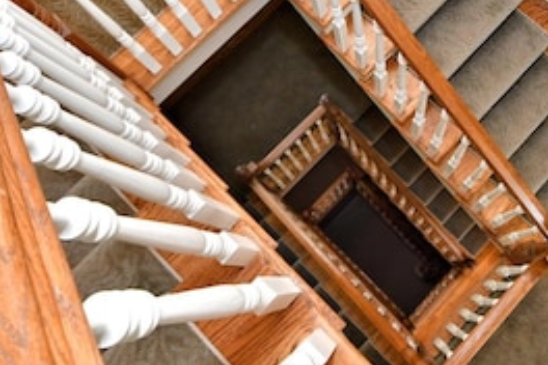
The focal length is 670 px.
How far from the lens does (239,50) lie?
3.67 m

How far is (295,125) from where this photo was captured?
3.63 metres

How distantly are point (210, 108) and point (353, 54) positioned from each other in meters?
1.56

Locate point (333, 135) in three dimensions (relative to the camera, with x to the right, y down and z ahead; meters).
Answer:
(0.33, -0.26, 3.60)

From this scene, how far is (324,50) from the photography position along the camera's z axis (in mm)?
3598

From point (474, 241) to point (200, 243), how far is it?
2758 mm

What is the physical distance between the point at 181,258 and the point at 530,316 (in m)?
2.20

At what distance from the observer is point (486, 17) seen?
2.74 metres

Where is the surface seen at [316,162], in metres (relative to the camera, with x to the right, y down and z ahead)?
(0.25, -0.12, 3.77)

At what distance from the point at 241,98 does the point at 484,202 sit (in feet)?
5.10

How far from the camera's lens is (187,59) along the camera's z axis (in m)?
2.29

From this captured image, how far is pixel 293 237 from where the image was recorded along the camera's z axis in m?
3.46

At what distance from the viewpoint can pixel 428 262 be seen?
3.98m

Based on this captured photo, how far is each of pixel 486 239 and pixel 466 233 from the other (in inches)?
4.8

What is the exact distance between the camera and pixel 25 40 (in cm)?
121

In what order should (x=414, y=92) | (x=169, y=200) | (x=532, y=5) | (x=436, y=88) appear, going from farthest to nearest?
(x=532, y=5)
(x=414, y=92)
(x=436, y=88)
(x=169, y=200)

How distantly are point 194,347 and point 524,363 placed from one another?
7.00ft

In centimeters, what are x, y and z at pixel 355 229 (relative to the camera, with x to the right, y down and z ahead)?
(52, 29, 415)

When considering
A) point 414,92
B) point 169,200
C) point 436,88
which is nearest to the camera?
point 169,200

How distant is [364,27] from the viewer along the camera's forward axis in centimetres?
206

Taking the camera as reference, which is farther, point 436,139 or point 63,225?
point 436,139

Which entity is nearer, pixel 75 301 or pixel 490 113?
pixel 75 301
